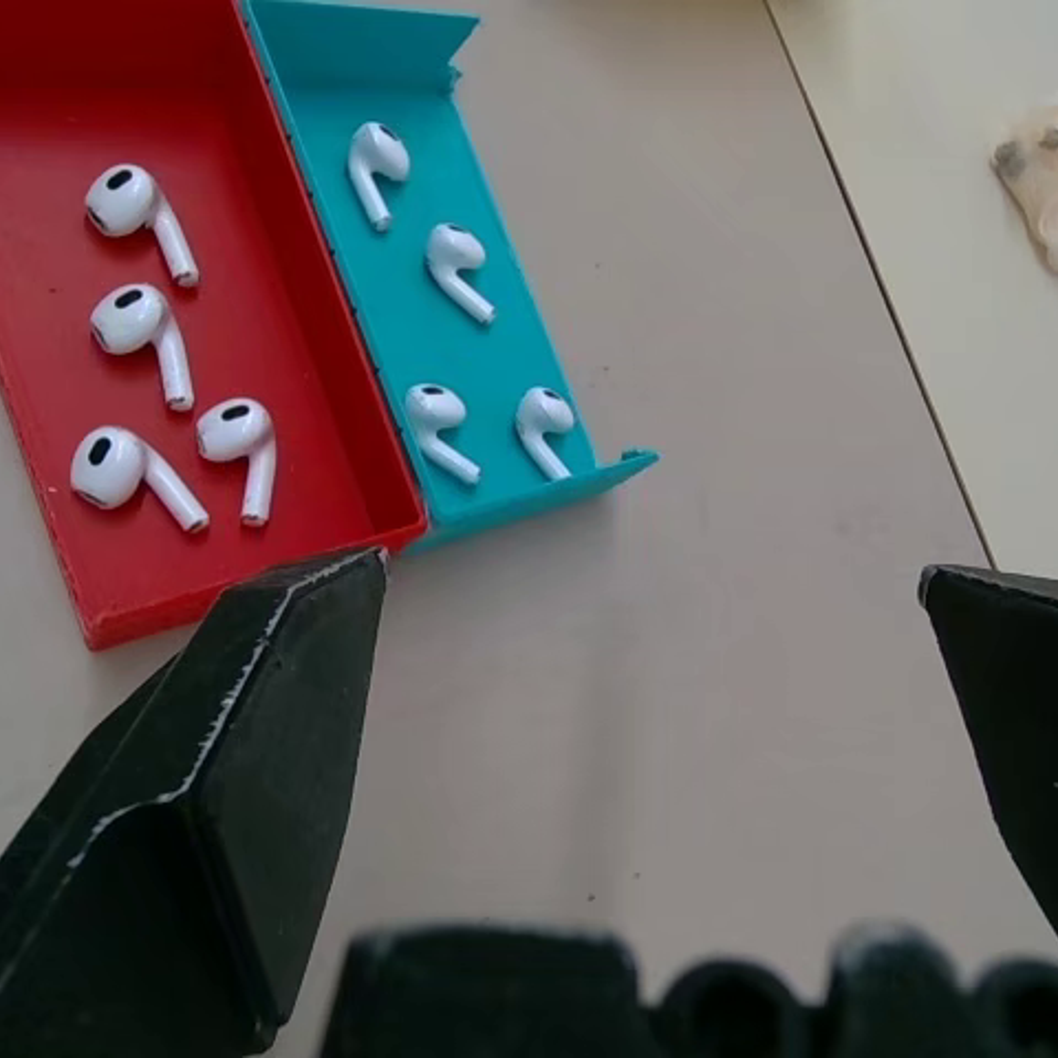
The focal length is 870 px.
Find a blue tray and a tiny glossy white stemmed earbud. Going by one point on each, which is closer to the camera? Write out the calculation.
Blue tray: at (344, 67), depth ≈ 25.4 cm
Tiny glossy white stemmed earbud: at (232, 430), depth ≈ 20.6 cm
Depths: 20.6 < 25.4
Answer: tiny glossy white stemmed earbud
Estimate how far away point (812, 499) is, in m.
0.316
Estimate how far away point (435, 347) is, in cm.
25.3
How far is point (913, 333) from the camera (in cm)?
37.9
